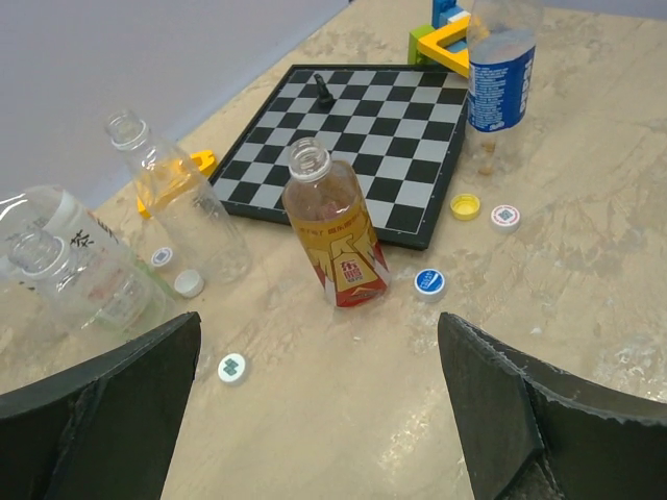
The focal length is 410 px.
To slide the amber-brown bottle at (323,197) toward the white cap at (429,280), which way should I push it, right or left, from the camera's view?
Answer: right
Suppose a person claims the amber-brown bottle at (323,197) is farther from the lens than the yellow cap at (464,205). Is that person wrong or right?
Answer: wrong
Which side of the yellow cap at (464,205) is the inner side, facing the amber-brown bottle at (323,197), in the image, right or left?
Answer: left
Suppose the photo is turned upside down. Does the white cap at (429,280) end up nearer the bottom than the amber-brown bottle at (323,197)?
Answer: no
